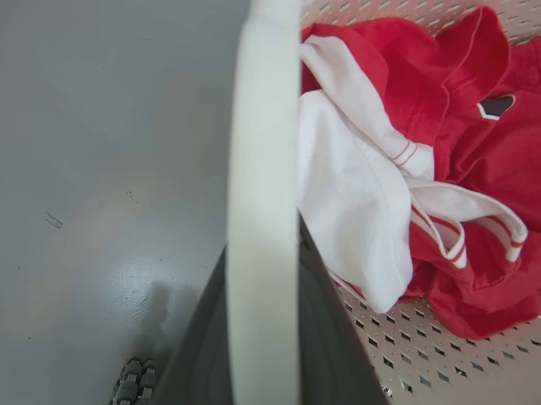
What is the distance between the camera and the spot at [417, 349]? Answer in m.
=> 0.165 m
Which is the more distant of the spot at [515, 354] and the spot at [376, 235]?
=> the spot at [515, 354]
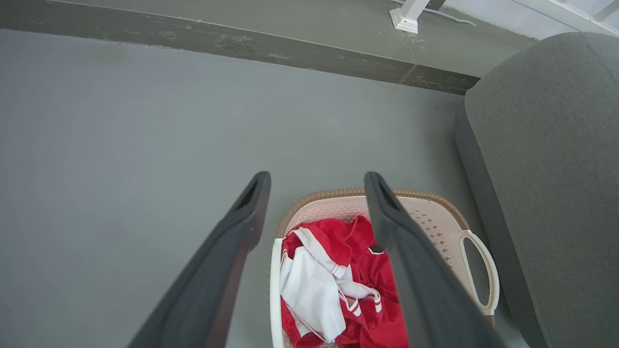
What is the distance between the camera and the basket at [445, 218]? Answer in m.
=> 0.349 m
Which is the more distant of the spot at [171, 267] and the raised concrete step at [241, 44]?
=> the raised concrete step at [241, 44]
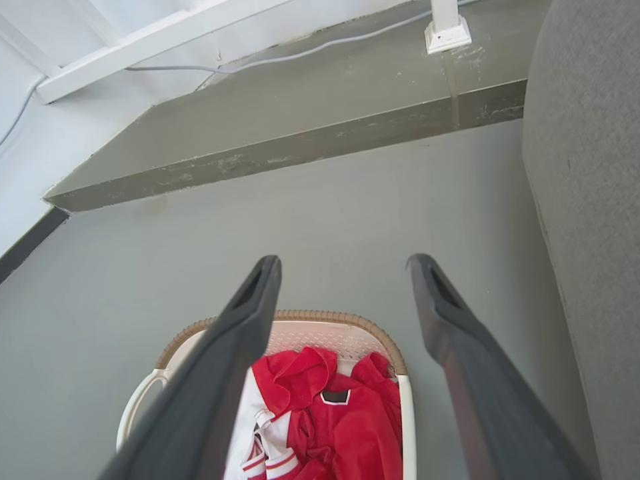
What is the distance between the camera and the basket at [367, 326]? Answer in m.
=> 0.295 m
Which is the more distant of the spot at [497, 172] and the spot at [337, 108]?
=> the spot at [337, 108]
